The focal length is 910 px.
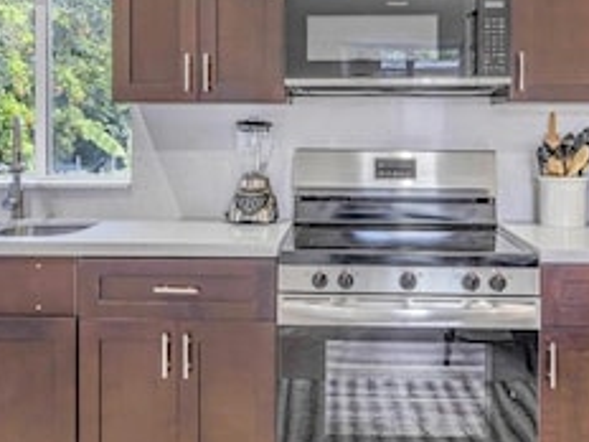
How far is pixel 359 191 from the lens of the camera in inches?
132

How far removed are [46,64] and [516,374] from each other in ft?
7.04

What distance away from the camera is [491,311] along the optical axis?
265cm

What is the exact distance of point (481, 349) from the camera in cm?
266

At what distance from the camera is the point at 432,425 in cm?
268

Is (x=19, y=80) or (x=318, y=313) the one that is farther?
(x=19, y=80)

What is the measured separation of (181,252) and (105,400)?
1.66 ft

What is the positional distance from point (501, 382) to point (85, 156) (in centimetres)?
184

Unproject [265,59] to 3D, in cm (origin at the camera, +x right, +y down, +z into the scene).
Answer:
(-10, -55, 304)

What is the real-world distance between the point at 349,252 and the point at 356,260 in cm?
3

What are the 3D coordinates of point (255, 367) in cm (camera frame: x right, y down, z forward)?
(-12, 43, 278)

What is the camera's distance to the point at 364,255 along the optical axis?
2666mm

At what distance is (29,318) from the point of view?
2.83 metres

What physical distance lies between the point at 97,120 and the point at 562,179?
1.78 metres

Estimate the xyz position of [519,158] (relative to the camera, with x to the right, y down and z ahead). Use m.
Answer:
(0.84, -0.24, 3.36)

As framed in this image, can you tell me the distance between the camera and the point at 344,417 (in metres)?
2.71

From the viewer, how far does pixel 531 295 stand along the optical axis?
8.69 feet

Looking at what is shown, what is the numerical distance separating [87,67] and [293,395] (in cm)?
162

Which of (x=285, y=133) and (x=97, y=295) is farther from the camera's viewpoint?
(x=285, y=133)

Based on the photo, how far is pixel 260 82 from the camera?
120 inches

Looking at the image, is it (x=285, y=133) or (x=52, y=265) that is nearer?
(x=52, y=265)
